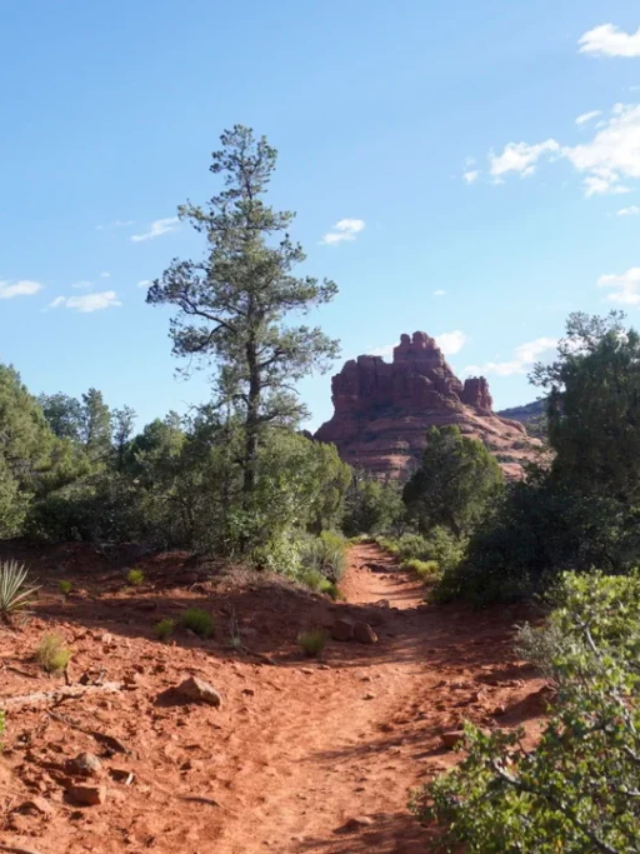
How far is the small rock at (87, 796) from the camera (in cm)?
571.9
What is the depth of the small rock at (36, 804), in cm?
539.8
